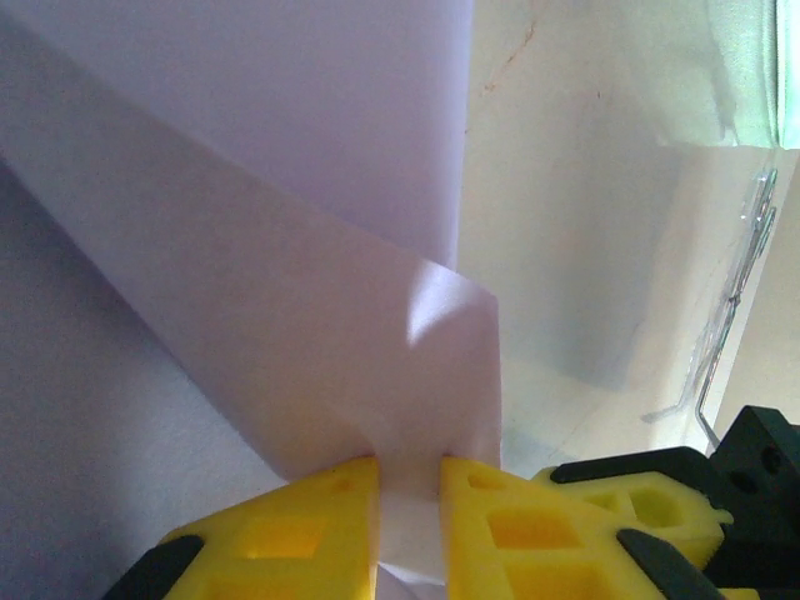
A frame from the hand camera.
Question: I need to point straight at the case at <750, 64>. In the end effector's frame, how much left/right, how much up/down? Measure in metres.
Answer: right by 0.190 m, up by 0.073 m

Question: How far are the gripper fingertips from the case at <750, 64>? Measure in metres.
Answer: approximately 0.307 m

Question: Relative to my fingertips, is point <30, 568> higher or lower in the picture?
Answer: lower

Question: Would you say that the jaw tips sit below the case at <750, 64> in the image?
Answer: yes

